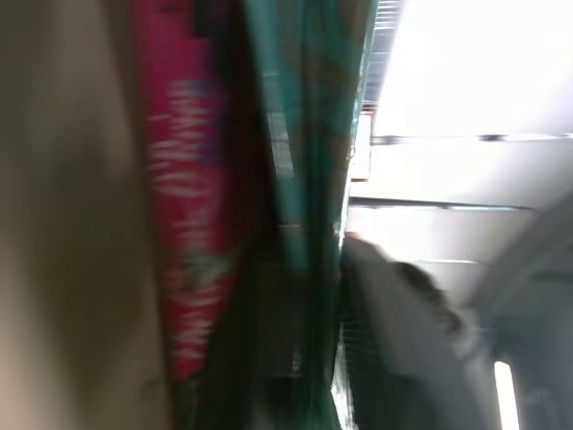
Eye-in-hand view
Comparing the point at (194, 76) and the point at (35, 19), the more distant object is the point at (194, 76).
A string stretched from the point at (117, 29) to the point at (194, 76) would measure 1.9cm.
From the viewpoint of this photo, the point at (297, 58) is 6.9cm away.
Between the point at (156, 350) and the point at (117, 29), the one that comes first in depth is the point at (117, 29).
